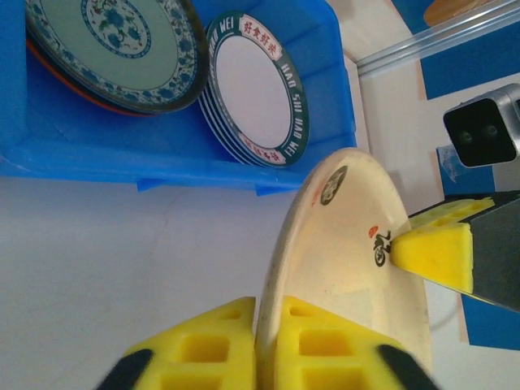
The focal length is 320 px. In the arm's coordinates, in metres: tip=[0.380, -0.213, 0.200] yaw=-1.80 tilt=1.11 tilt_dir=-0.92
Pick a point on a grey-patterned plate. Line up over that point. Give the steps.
Grey-patterned plate: pixel (138, 52)
Where the gripper would land: (42, 305)
Error right in the image: about 0.021 m
Error up in the image: about 0.189 m
Image right, in the arm's axes = (cos(yaw), sin(yaw)) = (cos(-1.80), sin(-1.80)) = (-0.227, -0.974)
Image up, in the arm's axes = (-sin(yaw), cos(yaw)) = (0.974, -0.227)
Move = error right * image right + error up * image up = 0.021 * (-0.227, -0.974) + 0.189 * (0.974, -0.227) = (0.179, -0.063) m
New position = tip + move = (0.380, -0.213) + (0.179, -0.063) = (0.559, -0.276) m
Distance to move = sqrt(0.179^2 + (-0.063)^2) = 0.190 m
Lined up to begin with (within 0.02 m)? 0.190 >= 0.02, so no
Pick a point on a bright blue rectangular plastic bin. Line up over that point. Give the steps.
Bright blue rectangular plastic bin: pixel (141, 158)
Where the gripper would land: (42, 305)
Error right in the image: about 0.000 m
Error up in the image: about 0.073 m
Image right, in the arm's axes = (cos(yaw), sin(yaw)) = (cos(-1.80), sin(-1.80)) = (-0.227, -0.974)
Image up, in the arm's axes = (-sin(yaw), cos(yaw)) = (0.974, -0.227)
Move = error right * image right + error up * image up = 0.000 * (-0.227, -0.974) + 0.073 * (0.974, -0.227) = (0.071, -0.017) m
New position = tip + move = (0.380, -0.213) + (0.071, -0.017) = (0.451, -0.230) m
Distance to move = sqrt(0.071^2 + (-0.017)^2) = 0.073 m
Lined up to begin with (within 0.02 m)? 0.073 >= 0.02, so no
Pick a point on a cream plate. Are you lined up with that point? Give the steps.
Cream plate: pixel (347, 213)
Where the gripper would land: (42, 305)
Error right in the image: about 0.051 m
Error up in the image: about 0.038 m
Image right, in the arm's axes = (cos(yaw), sin(yaw)) = (cos(-1.80), sin(-1.80)) = (-0.227, -0.974)
Image up, in the arm's axes = (-sin(yaw), cos(yaw)) = (0.974, -0.227)
Move = error right * image right + error up * image up = 0.051 * (-0.227, -0.974) + 0.038 * (0.974, -0.227) = (0.025, -0.058) m
New position = tip + move = (0.380, -0.213) + (0.025, -0.058) = (0.405, -0.271) m
Distance to move = sqrt(0.025^2 + (-0.058)^2) = 0.063 m
Lined up (within 0.02 m)? 0.063 >= 0.02, so no
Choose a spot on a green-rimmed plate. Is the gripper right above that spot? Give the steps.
Green-rimmed plate: pixel (255, 85)
Where the gripper would land: (42, 305)
Error right in the image: about 0.167 m
Error up in the image: about 0.240 m
Image right, in the arm's axes = (cos(yaw), sin(yaw)) = (cos(-1.80), sin(-1.80)) = (-0.227, -0.974)
Image up, in the arm's axes = (-sin(yaw), cos(yaw)) = (0.974, -0.227)
Move = error right * image right + error up * image up = 0.167 * (-0.227, -0.974) + 0.240 * (0.974, -0.227) = (0.196, -0.217) m
New position = tip + move = (0.380, -0.213) + (0.196, -0.217) = (0.576, -0.430) m
Distance to move = sqrt(0.196^2 + (-0.217)^2) = 0.292 m
Lined up (within 0.02 m)? 0.292 >= 0.02, so no
